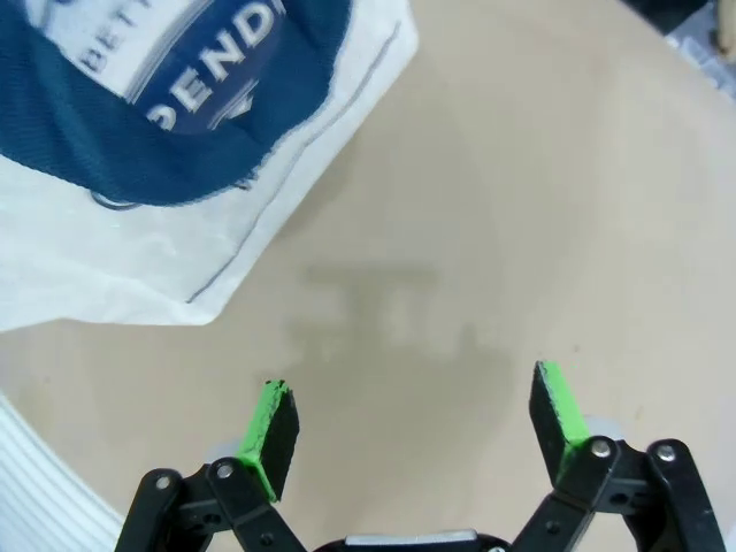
**What's the spatial distance between the surface at x=30, y=396 and the surface at x=120, y=485? Tell me briefly.**
Estimated: 10.4 cm.

**Estimate depth: the surface at x=712, y=337. Tell me briefly.**
The surface at x=712, y=337 sits about 26.4 cm away.

**Quick one: depth of the surface at x=120, y=485? Tell me briefly.**
Around 24.7 cm.

**Depth to the surface at x=30, y=396, please. Tell me briefly.**
It's roughly 24.6 cm from the lens.

**Work out how far the surface at x=400, y=236 is from the surface at x=712, y=337. Tell me briefly.**
It comes to 27.8 cm.

**how far between the surface at x=185, y=381 and the surface at x=496, y=340
Tell me briefly.**
~20.4 cm

**How far into the scene is the surface at x=185, y=381, counting from the camera? Tell me briefly.**
Somewhere near 25.2 cm.

**What's the depth of the surface at x=496, y=340 in this frame? Tell me briefly.**
About 25.9 cm from the camera.

